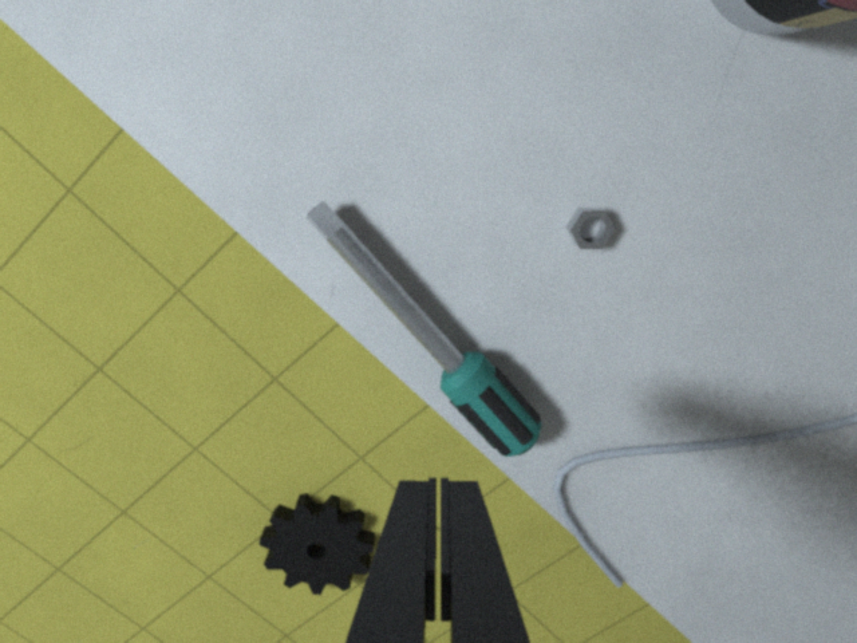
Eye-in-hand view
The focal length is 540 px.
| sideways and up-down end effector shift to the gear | left: 4.8 cm / down: 8.7 cm |
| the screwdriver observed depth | 18.6 cm |
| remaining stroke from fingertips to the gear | 9.0 cm |
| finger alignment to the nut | right: 5.4 cm / up: 3.5 cm |
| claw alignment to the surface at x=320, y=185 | left: 4.0 cm / up: 5.1 cm |
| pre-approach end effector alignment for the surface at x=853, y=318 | right: 15.0 cm / up: 0.5 cm |
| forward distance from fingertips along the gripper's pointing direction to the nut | 9.3 cm |
